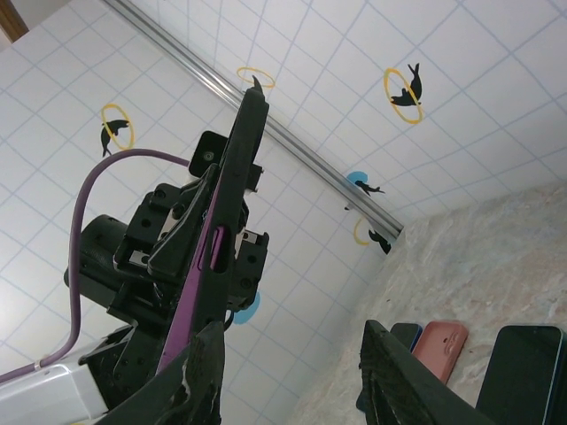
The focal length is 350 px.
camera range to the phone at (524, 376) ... 33 cm
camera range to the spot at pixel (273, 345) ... 77 cm
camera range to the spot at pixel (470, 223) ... 60 cm
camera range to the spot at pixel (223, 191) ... 13 cm
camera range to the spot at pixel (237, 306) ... 25 cm
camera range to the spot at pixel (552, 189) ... 49 cm
